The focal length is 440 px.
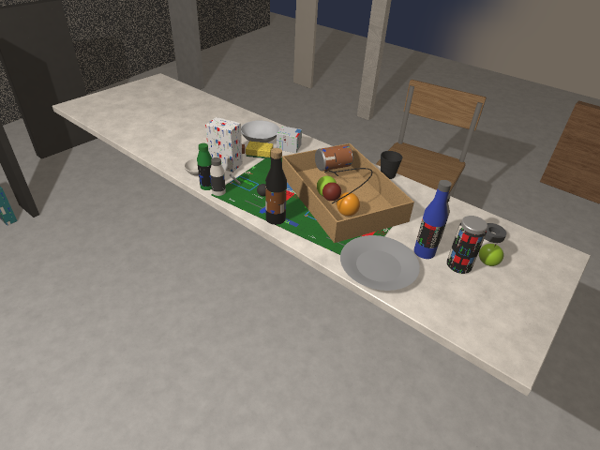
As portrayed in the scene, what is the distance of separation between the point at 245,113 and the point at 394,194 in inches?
32.48

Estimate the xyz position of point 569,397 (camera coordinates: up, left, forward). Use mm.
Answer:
(-756, -1178, 1914)

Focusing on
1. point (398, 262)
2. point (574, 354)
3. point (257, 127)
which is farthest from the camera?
point (574, 354)

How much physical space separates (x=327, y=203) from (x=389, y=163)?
0.270 meters

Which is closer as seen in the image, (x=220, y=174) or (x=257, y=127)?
(x=220, y=174)

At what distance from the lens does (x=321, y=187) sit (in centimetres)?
137.2

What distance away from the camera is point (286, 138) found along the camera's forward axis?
5.259 ft

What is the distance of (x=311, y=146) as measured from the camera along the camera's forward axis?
167.4 cm

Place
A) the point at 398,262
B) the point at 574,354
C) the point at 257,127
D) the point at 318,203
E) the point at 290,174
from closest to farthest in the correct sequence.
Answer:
1. the point at 398,262
2. the point at 318,203
3. the point at 290,174
4. the point at 257,127
5. the point at 574,354

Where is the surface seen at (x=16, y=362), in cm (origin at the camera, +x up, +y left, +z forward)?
(-60.5, 124.9, 192.9)

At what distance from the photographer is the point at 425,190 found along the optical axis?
4.834 ft

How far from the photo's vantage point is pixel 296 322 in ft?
7.119

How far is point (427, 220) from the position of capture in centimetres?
113.9

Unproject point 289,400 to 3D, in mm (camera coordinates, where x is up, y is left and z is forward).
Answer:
(-741, 45, 1846)

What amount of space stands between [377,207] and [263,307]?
3.497ft

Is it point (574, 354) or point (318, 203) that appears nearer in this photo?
point (318, 203)

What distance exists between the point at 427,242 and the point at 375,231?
0.549 ft

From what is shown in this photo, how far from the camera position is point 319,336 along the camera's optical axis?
2.110 meters

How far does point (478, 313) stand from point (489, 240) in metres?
0.297

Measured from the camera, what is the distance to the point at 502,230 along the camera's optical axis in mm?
1294

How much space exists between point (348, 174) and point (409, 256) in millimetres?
440

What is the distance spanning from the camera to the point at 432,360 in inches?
80.00
